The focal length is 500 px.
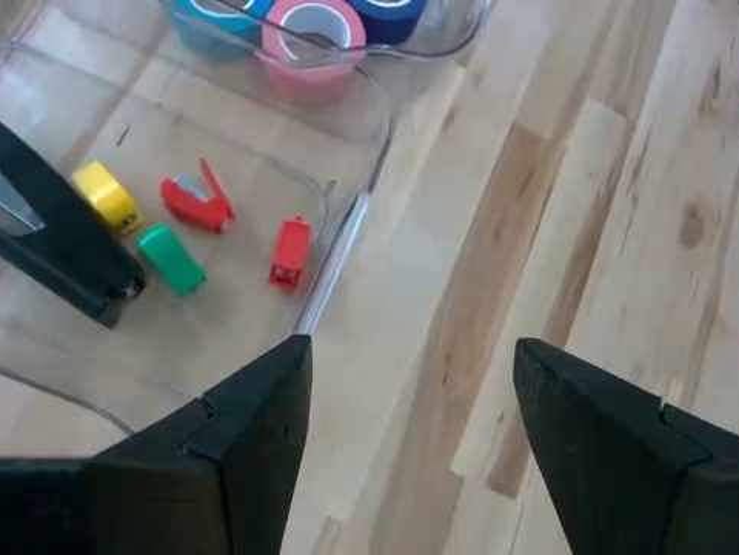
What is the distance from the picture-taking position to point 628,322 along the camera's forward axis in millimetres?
335

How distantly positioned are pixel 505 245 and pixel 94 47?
28.4 cm

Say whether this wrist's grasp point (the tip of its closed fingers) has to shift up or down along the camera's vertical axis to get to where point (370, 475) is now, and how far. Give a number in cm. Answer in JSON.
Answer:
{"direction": "down", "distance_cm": 9.3}

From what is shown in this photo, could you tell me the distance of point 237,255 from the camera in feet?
0.962

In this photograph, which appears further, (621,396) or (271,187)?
(271,187)

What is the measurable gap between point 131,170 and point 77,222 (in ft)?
0.187

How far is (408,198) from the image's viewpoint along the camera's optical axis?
32.3cm

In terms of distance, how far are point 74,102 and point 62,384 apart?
0.535 ft

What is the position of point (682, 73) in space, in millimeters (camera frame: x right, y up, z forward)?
(248, 162, 392)

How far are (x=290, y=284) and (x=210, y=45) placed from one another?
0.165 meters

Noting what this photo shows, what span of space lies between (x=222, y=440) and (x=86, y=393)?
0.241 metres

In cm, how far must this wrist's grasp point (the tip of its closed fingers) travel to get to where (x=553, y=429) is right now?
3.1

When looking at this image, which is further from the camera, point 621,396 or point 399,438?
point 399,438

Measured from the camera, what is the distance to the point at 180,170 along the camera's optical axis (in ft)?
0.975

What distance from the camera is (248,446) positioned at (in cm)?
6.8

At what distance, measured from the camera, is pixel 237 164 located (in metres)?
0.305

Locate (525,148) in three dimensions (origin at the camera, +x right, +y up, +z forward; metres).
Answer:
(0.109, 0.090, 0.348)

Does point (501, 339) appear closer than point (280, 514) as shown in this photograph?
No

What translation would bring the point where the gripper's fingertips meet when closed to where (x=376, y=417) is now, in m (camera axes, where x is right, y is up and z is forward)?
(-0.007, -0.061, 0.180)

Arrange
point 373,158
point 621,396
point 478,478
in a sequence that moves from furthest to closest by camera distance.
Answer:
point 373,158 → point 478,478 → point 621,396

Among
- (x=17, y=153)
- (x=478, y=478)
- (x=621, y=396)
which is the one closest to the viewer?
(x=621, y=396)

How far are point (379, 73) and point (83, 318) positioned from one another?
23.8cm

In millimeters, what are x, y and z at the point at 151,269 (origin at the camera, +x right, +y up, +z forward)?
(-123, 5, 281)

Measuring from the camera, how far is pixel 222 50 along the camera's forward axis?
0.318 m

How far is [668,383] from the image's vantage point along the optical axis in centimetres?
33.1

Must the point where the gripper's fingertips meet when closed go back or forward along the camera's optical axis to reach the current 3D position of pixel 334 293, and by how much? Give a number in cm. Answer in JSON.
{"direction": "forward", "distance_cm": 19.1}

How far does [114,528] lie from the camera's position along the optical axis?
39 mm
